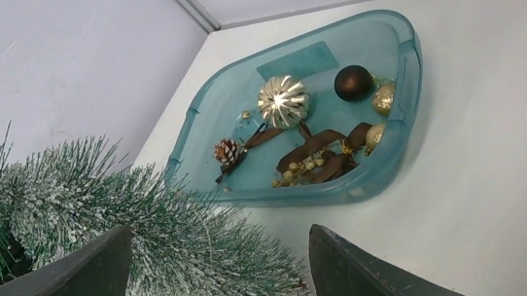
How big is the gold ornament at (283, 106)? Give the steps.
Physical size ≈ 7.1 cm
Edges: (283, 76), (283, 128)
Apparent size = 128 − 76 = 52 px
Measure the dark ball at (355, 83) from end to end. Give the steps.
Physical size ≈ 4.8 cm
Edges: (334, 83), (373, 83)
Apparent size = 373 − 334 = 39 px
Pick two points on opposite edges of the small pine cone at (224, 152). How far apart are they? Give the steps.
Physical size ≈ 3.9 cm
Edges: (218, 159), (235, 142)
Apparent size = √((235 − 218)² + (159 − 142)²) = 24 px
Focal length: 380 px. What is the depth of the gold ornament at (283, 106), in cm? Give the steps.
Depth = focal length × physical size ÷ apparent size = 380 × 7.1 ÷ 52 = 51.9 cm
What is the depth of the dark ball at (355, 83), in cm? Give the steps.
Depth = focal length × physical size ÷ apparent size = 380 × 4.8 ÷ 39 = 46.8 cm
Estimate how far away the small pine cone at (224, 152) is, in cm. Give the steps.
Depth = focal length × physical size ÷ apparent size = 380 × 3.9 ÷ 24 = 61.8 cm
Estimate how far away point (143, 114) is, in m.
0.922
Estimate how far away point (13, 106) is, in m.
0.759
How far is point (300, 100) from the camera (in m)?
0.525
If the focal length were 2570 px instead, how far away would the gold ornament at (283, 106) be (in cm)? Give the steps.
Depth = focal length × physical size ÷ apparent size = 2570 × 7.1 ÷ 52 = 350.9 cm
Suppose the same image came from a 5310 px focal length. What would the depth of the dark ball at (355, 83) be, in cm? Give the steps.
Depth = focal length × physical size ÷ apparent size = 5310 × 4.8 ÷ 39 = 653.5 cm
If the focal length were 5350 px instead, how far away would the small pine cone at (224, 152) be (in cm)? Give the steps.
Depth = focal length × physical size ÷ apparent size = 5350 × 3.9 ÷ 24 = 869.4 cm
